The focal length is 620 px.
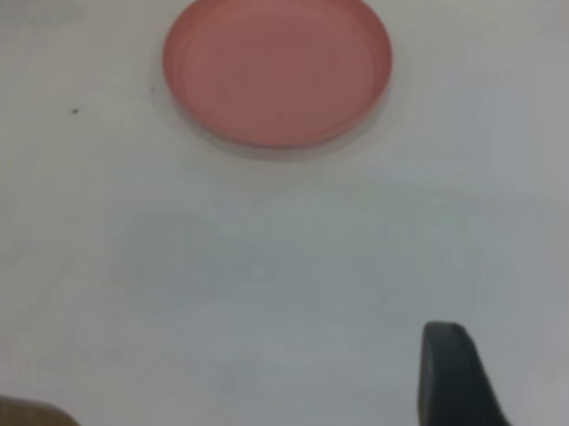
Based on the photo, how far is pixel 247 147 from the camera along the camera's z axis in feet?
1.738

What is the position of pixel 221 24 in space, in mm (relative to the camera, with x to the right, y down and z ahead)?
(-60, -180, 599)

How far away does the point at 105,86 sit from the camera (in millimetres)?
566

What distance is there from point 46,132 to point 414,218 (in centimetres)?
31.7

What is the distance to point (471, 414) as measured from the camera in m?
0.091

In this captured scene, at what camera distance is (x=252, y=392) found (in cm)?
42.4

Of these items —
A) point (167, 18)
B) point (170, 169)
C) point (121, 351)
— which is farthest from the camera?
point (167, 18)

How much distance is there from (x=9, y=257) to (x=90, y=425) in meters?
0.147

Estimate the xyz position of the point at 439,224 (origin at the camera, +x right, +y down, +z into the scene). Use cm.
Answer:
(12.2, 0.9, 48.9)

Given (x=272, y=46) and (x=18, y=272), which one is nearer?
(x=18, y=272)

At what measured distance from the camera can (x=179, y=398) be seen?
0.423m

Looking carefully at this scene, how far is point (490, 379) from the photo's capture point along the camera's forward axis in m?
0.426

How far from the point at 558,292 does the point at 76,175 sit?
1.263 feet

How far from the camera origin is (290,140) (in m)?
0.528

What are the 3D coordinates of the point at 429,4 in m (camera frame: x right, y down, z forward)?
(0.142, -0.205, 0.615)

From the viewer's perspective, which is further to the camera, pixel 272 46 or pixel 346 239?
pixel 272 46

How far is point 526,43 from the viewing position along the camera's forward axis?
1.924ft

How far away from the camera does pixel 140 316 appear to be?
1.489ft

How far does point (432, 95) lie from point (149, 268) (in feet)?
0.943

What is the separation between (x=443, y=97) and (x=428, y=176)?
87 millimetres

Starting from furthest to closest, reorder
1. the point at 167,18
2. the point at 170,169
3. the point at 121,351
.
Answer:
the point at 167,18, the point at 170,169, the point at 121,351

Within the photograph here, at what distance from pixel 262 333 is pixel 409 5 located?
36.3cm
